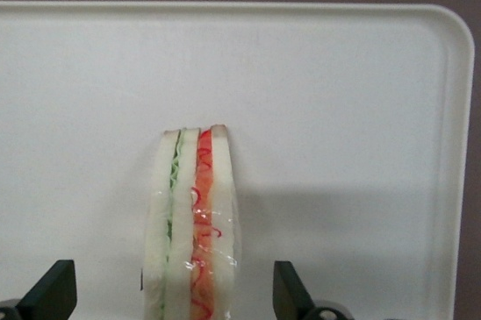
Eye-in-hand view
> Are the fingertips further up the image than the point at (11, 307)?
yes
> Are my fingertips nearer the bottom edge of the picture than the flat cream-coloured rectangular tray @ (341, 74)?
yes
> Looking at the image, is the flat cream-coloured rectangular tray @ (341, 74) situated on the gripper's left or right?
right
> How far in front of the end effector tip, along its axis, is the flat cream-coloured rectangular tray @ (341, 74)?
3.9 in
